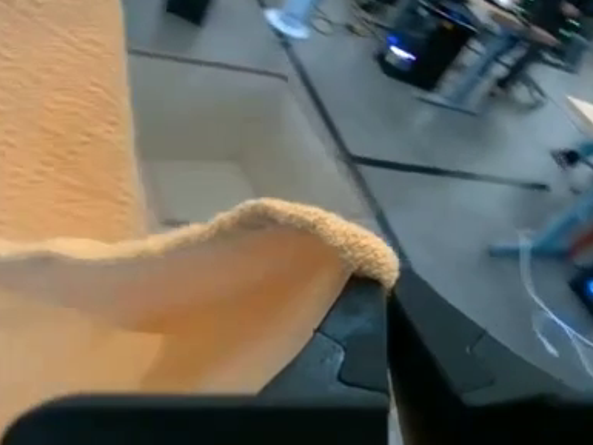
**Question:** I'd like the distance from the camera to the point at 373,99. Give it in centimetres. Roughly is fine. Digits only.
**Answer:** 327

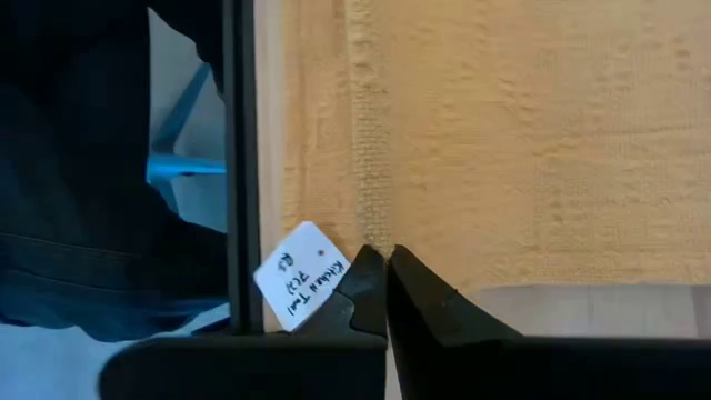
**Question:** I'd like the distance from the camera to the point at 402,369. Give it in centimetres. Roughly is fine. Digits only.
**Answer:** 9

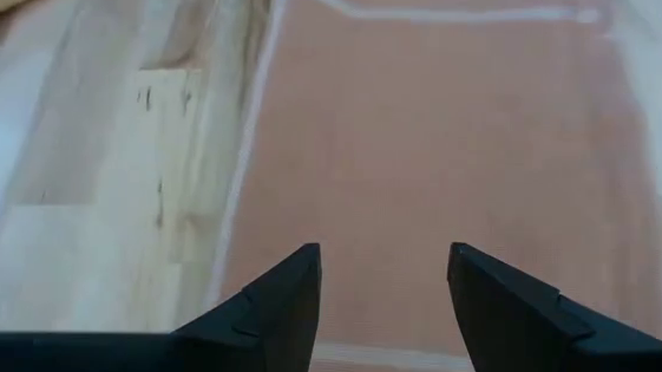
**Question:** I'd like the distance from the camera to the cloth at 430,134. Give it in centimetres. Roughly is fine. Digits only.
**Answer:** 20

